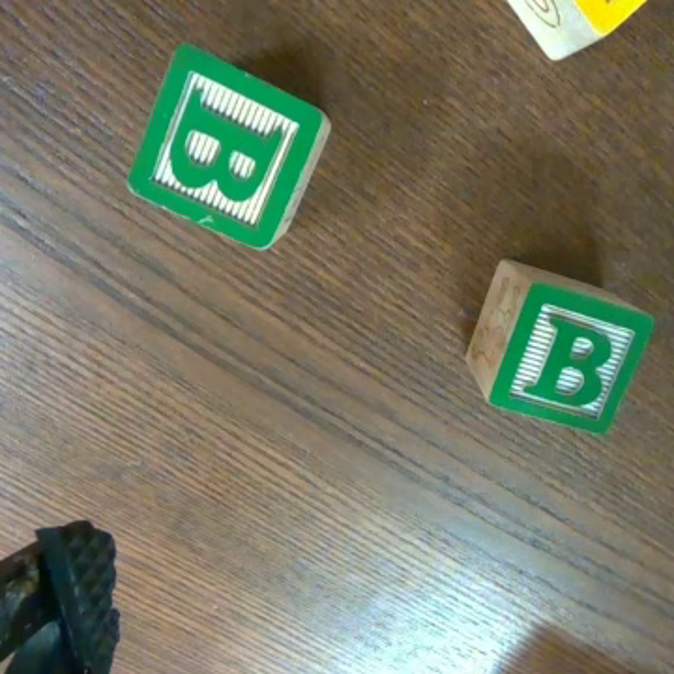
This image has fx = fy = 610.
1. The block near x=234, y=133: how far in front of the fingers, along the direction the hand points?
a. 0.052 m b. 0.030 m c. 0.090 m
a
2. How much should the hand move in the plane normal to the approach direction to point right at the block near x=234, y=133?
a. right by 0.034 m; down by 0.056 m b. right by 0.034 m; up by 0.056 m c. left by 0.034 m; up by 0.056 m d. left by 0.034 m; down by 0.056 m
c
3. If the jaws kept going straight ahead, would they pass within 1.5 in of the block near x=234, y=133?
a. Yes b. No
b
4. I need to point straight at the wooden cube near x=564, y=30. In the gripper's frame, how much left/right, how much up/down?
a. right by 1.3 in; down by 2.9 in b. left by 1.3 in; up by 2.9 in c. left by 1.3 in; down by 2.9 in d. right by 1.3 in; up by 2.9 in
d
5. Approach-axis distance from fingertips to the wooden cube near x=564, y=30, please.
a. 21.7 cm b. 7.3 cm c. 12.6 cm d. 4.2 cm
b
